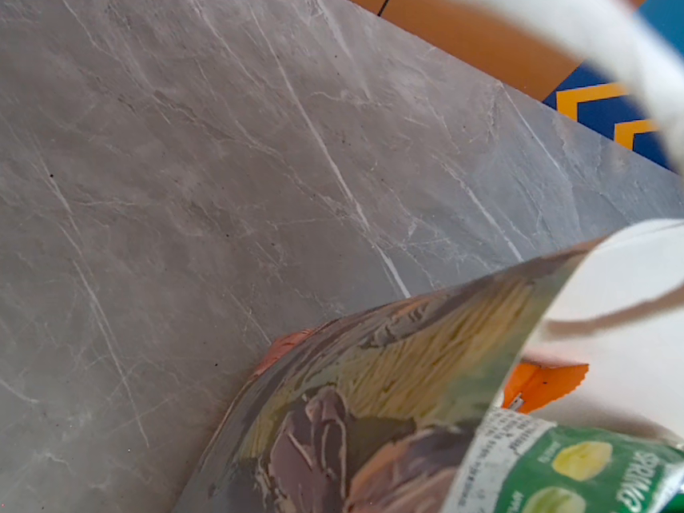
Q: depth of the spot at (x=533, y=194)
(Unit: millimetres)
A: 534mm
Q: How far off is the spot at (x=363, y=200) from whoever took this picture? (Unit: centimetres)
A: 44.8cm
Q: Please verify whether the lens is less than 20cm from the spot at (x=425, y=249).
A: No
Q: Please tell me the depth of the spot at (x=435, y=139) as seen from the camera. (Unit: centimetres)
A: 51.1cm
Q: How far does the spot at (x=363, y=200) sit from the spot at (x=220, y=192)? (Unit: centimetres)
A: 11.7cm
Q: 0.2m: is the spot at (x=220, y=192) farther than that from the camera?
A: Yes
